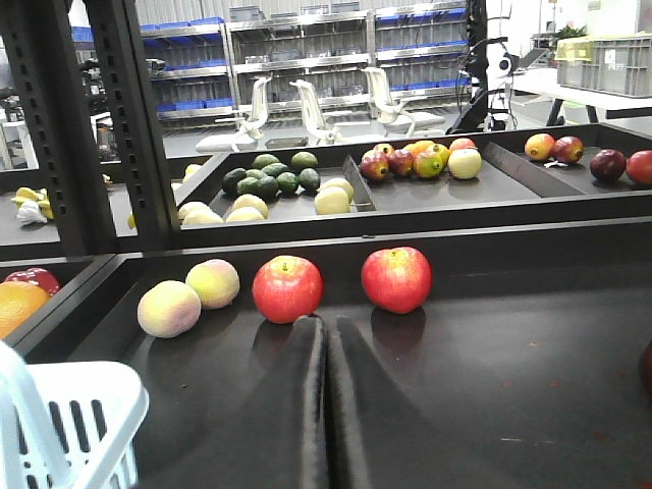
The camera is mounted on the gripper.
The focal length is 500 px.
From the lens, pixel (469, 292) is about 742 mm away.
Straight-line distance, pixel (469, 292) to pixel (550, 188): 475 mm.
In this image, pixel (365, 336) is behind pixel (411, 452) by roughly 608 mm.
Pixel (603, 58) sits 2190 mm from the camera.
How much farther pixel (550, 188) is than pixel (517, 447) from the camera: 622 mm.
